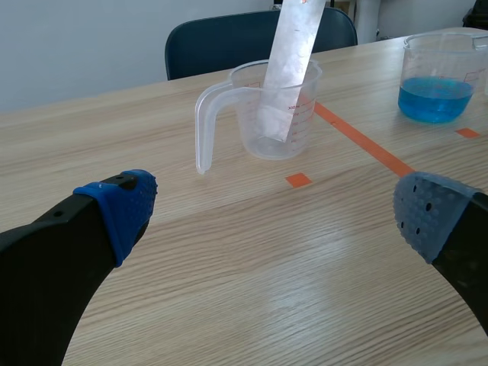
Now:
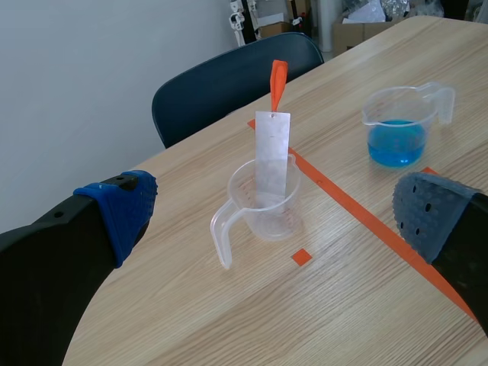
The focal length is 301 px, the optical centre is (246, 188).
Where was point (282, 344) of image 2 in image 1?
[250, 259]
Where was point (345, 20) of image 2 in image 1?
hidden
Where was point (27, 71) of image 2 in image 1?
out of view
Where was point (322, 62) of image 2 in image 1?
[356, 44]
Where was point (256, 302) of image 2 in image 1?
[228, 212]
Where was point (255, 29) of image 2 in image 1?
hidden
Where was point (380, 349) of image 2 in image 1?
[388, 285]
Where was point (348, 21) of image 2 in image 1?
hidden
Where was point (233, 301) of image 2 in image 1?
[199, 208]
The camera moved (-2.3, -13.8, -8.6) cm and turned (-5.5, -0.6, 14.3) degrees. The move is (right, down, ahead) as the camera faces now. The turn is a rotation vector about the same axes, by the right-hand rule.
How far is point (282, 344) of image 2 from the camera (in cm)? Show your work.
Match in image 1: (250, 259)
Lens distortion: small
Without the rotation = (250, 259) rotated by (5.5, 0.6, -14.3) degrees = (267, 226)
Shift in y = 226 - 344 = -118 px
Pixels from centre = 226 - 188 = 38 px
Depth = (focal length · move down - pixels from centre · move ahead) / shift = (301 · (-13.8) - 38 · (-8.6)) / (-118) = (-4153.8 - (-326.8)) / (-118) = -3827 / (-118) = 32.4 cm
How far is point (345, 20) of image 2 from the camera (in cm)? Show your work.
Match in image 1: hidden, so can't triangulate
Depth by eye ≈ 206.8 cm
